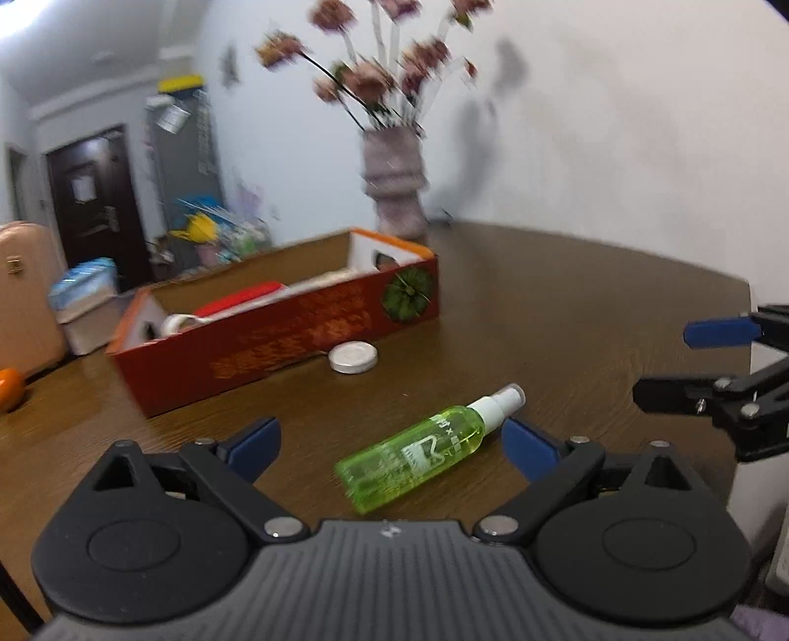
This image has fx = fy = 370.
Determine whether the green spray bottle is narrower than 2 inches. (Y/N)
Answer:
Y.
Estimate the distance from the camera to the pink vase at pixel 395,179. (Unit: inches) Tell me briefly.
Answer:
I'd estimate 26.9 inches.
From where this photo was taken, how far away is the green spray bottle (inches)? Tell me briefly.
Answer:
Close to 7.1 inches.
Estimate the distance that separates the pink vase at pixel 395,179 and the red cardboard box at pixel 393,290. (Unit: inches) Tell me briefly.
Answer:
I'd say 16.5 inches.
